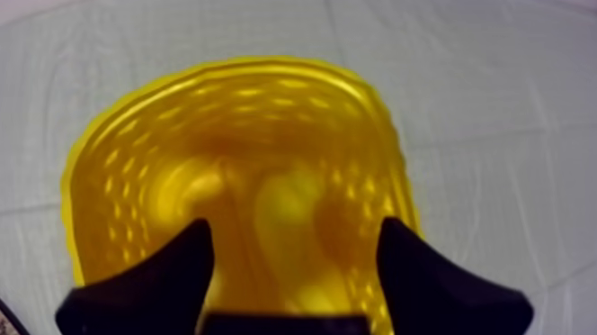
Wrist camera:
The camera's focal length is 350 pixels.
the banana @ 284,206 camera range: 25.3 cm
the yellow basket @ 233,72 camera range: 18.3 cm
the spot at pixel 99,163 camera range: 16.9 cm
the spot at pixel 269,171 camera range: 25.2 cm
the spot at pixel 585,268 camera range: 31.0 cm
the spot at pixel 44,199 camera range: 24.2 cm
